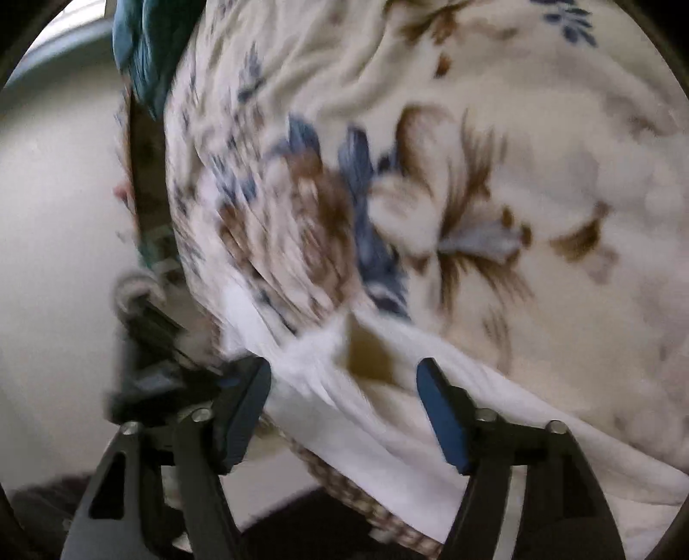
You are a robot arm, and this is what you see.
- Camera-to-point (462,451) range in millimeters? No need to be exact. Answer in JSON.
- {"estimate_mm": 59}
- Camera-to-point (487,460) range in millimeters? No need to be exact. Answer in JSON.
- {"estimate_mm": 51}
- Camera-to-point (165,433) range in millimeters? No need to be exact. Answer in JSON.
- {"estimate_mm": 62}
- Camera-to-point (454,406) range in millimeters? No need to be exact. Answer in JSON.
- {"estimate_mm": 77}
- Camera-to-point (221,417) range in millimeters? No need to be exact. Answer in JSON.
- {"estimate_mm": 68}
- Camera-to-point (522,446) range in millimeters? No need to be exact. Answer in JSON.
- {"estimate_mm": 54}
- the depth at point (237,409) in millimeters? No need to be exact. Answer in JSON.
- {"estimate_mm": 75}
